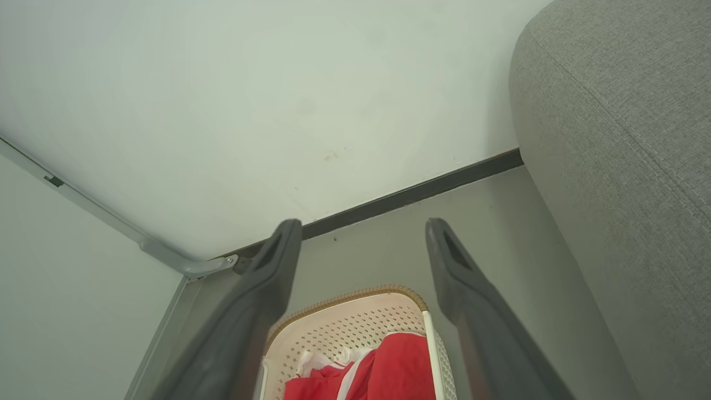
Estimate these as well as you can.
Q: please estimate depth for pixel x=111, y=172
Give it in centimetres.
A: 77.6 centimetres
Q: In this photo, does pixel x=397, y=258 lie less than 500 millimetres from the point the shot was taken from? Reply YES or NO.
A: NO
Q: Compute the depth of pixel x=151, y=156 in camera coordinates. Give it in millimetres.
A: 730 millimetres
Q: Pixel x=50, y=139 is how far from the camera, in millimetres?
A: 722 millimetres
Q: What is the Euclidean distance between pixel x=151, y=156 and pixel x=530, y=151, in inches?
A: 30.2 inches
